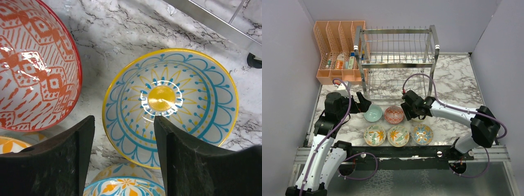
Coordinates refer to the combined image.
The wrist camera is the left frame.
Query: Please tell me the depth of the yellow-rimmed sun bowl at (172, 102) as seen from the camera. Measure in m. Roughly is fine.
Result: approximately 0.19 m
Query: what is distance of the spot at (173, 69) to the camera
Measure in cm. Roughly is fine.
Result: approximately 17 cm
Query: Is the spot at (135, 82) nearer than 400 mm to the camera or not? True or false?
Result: true
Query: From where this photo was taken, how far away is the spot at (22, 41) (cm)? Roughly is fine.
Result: approximately 16 cm
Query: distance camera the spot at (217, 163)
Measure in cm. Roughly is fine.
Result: approximately 5 cm
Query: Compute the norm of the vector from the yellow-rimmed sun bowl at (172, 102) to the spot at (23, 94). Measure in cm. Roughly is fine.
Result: approximately 17 cm
